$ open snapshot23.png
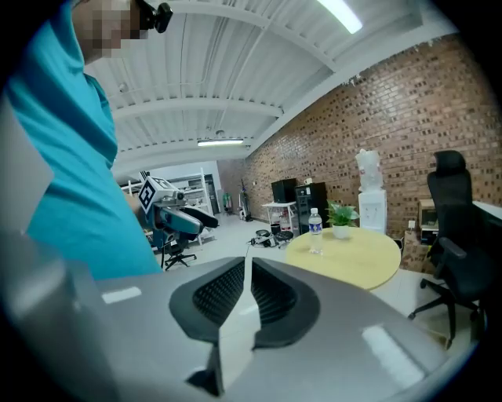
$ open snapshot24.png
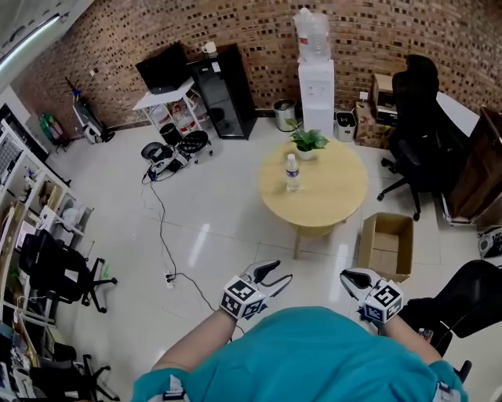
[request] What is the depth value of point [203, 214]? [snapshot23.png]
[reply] 293 millimetres
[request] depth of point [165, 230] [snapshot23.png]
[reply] 234 millimetres
